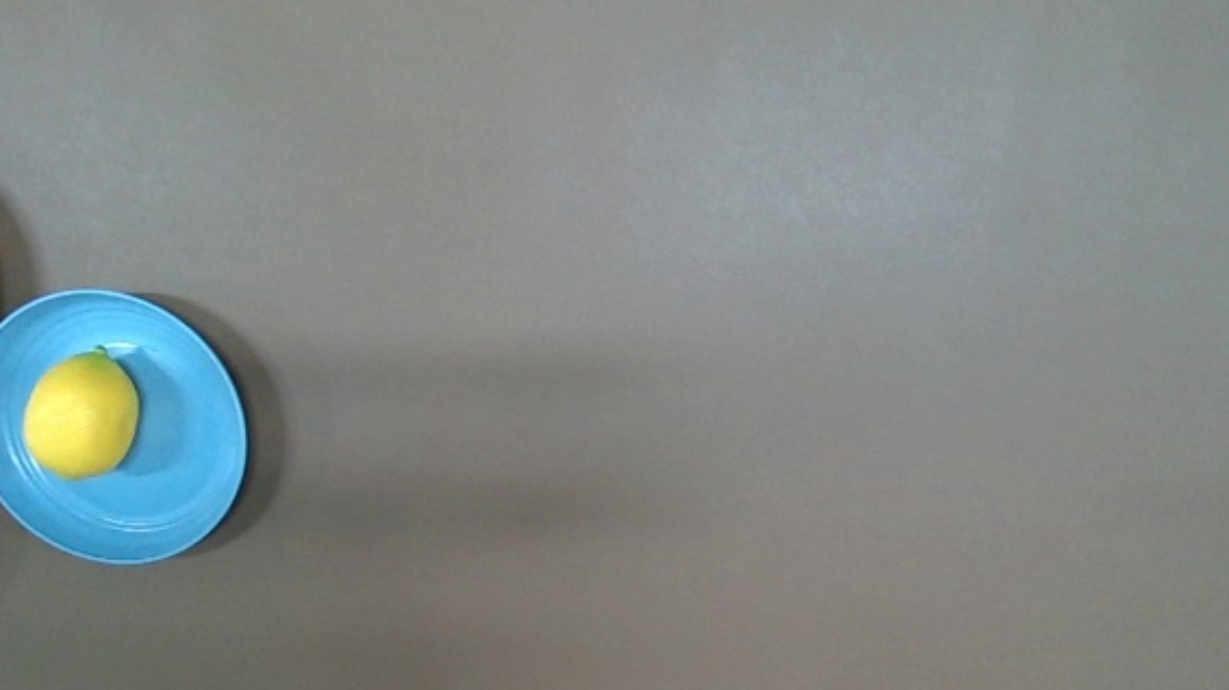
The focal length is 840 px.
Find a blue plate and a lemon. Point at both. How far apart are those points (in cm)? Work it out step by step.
Blue plate: pixel (174, 487), depth ~ 60.4 cm
Lemon: pixel (83, 404), depth ~ 54.8 cm
Difference in the image plane ~ 6.5 cm
Depth difference = 60.4 - 54.8 = 5.6 cm
Total distance = sqrt(difference in the image plane**2 + depth difference**2) = sqrt(6.5**2 + 5.6**2) = 8.6 cm
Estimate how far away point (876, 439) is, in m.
0.60
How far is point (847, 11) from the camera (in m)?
0.54
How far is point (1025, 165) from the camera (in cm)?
55.8
